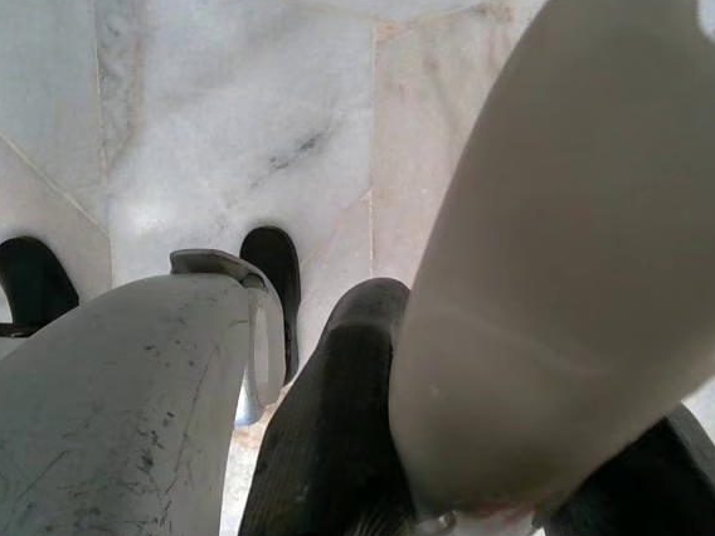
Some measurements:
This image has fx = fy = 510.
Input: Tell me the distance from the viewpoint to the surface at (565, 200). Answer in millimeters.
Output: 71
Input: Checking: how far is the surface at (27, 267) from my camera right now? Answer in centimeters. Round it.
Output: 62
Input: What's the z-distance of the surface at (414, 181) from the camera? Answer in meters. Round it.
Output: 0.63
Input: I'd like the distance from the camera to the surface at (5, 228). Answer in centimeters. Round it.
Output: 63
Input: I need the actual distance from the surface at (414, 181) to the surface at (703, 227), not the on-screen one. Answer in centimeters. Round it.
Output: 57
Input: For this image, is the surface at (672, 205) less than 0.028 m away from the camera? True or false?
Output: false
